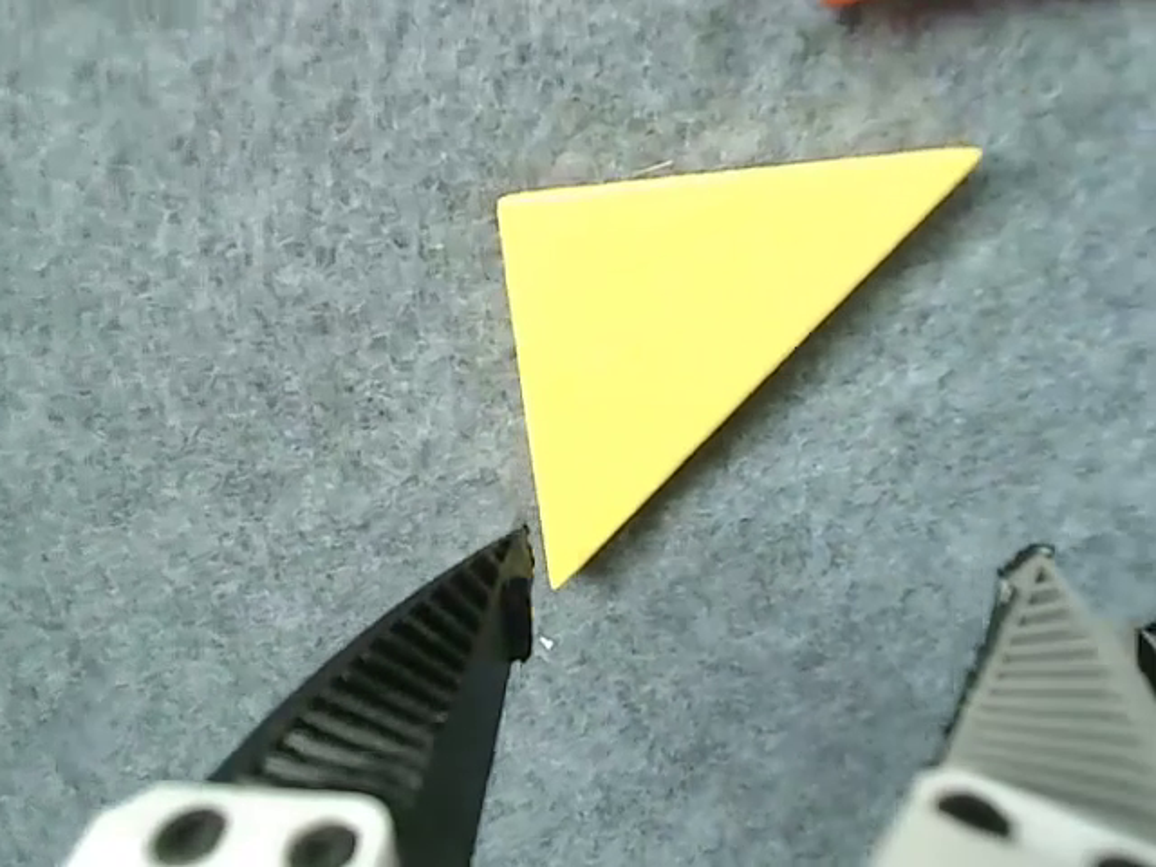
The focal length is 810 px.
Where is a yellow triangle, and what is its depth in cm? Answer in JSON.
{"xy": [663, 293], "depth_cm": 12.0}
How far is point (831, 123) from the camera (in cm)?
11.7
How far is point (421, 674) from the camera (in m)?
0.095
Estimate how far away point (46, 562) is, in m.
0.166
